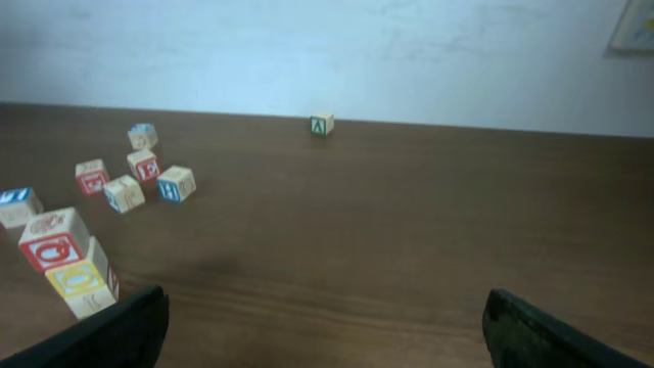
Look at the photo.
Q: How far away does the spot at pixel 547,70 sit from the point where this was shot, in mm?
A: 526 mm
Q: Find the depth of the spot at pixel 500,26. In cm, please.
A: 50.1 cm
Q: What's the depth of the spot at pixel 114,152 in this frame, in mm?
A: 520 mm
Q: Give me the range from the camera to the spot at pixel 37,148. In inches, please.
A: 21.0 in
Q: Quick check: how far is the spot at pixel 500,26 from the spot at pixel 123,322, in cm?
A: 59.5 cm
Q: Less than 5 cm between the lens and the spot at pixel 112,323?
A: no
